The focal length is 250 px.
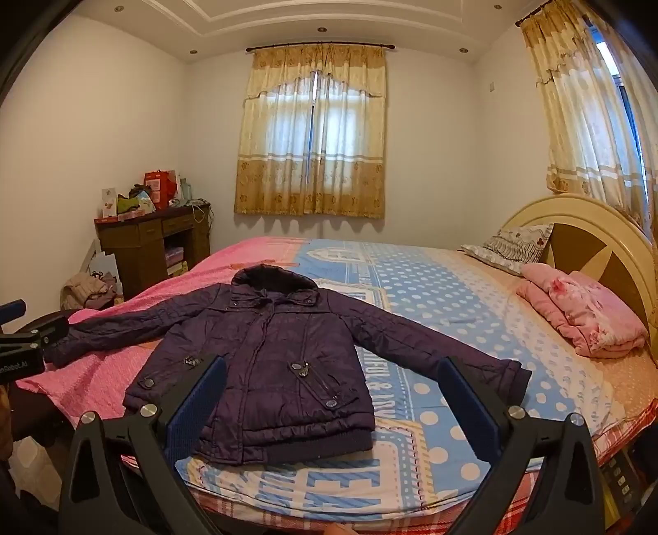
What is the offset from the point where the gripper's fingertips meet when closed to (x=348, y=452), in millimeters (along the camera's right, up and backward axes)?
(22, -178, -144)

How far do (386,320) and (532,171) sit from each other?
183.3cm

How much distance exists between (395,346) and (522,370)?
0.266 m

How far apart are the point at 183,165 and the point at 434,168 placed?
270.4 cm

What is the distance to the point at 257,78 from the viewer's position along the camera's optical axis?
191.3 cm

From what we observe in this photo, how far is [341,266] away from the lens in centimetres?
106.0

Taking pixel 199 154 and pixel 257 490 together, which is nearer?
pixel 257 490

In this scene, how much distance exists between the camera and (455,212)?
2.342m

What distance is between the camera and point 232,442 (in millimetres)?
274

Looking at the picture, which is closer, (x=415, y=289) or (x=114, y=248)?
(x=415, y=289)

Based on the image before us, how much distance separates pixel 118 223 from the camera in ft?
4.560

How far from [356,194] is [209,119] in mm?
1841

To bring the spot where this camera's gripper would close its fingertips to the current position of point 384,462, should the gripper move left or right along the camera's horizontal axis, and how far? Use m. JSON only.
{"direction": "right", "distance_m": 0.070}

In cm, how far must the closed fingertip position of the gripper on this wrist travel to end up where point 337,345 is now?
35.7

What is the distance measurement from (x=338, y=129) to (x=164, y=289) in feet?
7.069

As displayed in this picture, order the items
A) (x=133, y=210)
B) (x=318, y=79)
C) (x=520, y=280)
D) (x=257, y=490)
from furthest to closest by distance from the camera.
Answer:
(x=318, y=79), (x=133, y=210), (x=520, y=280), (x=257, y=490)

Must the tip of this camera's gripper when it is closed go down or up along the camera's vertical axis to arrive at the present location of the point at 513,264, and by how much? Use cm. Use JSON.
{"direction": "up", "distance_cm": 15.4}

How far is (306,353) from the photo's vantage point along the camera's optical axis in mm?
454

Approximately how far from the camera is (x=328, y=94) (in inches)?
78.71

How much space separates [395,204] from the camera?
92.99 inches

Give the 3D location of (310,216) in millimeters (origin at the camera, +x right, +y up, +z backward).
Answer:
(-195, 666, -2439)

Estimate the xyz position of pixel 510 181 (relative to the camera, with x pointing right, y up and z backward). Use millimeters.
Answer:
(1532, 871, -1624)

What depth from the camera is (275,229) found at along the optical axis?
2495 millimetres

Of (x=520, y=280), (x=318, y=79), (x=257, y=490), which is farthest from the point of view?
(x=318, y=79)

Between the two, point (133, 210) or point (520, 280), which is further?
point (133, 210)

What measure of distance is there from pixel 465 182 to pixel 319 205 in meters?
1.557

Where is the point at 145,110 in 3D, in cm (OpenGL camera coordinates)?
(-182.5, 171.3, -154.0)
